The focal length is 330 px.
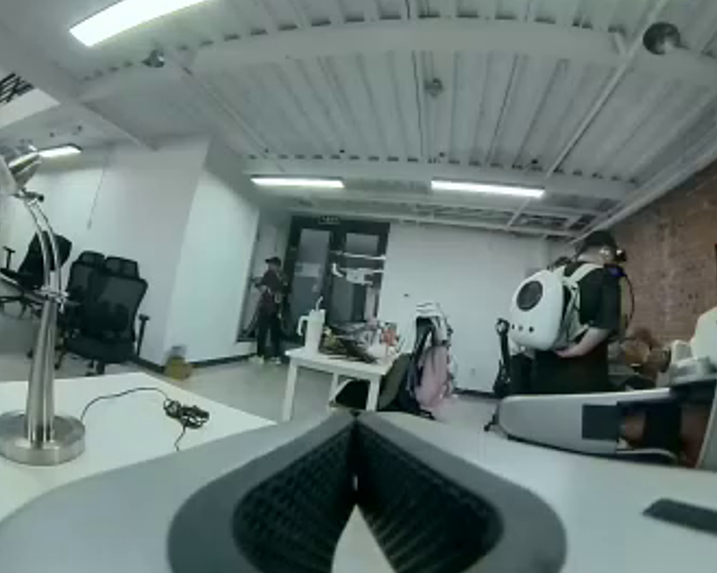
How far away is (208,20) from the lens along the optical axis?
1758 millimetres

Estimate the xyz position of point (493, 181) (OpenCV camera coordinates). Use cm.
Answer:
(137.8, -104.3, 310.0)

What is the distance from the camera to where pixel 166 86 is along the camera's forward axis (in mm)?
2510

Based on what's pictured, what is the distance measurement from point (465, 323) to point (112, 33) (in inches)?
200.91

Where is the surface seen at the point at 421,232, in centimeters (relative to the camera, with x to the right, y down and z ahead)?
(100.2, -85.4, 509.2)

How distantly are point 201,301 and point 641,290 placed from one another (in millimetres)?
5212

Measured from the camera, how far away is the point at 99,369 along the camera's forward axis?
215.5cm

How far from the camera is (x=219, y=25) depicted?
180.1 centimetres

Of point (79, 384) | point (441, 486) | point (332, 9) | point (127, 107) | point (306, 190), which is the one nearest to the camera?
point (441, 486)

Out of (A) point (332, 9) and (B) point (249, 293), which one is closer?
(A) point (332, 9)

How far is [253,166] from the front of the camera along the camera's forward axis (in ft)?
13.482

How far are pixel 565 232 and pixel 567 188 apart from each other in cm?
139.0

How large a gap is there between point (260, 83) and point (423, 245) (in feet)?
11.090

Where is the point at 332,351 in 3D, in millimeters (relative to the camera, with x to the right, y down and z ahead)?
(-172, 436, 2167)

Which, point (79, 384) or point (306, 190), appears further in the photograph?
point (306, 190)

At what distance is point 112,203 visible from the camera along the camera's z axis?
3.620 metres

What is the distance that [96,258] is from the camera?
2.749 meters

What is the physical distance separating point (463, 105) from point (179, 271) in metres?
3.313

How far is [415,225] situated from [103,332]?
434.4 cm

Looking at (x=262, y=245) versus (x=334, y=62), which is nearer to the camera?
(x=334, y=62)

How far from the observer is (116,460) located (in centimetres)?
42.3

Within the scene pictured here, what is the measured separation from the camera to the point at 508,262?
4.805m

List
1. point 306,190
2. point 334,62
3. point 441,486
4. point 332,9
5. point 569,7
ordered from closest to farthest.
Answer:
1. point 441,486
2. point 569,7
3. point 332,9
4. point 334,62
5. point 306,190
